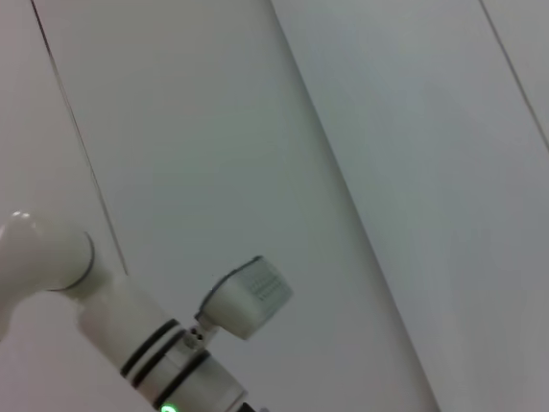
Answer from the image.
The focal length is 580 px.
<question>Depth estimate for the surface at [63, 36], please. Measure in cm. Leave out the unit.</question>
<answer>82.7</answer>
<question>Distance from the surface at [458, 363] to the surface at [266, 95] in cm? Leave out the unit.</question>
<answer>45.8</answer>
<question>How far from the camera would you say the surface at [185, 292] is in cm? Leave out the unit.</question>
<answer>80.1</answer>
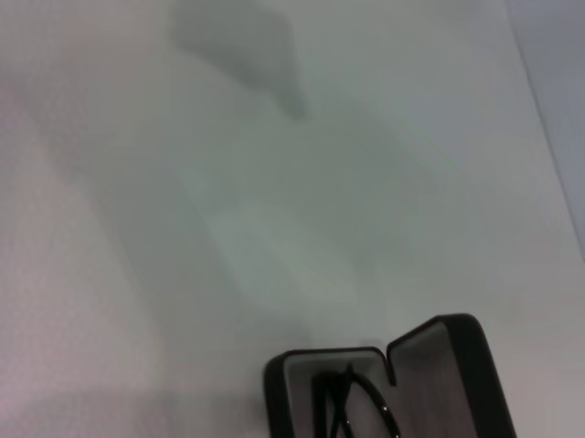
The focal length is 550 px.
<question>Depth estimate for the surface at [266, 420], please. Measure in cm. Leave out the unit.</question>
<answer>23.3</answer>
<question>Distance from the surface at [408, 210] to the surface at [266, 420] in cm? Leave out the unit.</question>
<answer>16.7</answer>
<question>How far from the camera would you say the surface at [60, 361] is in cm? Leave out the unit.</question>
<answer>19.6</answer>
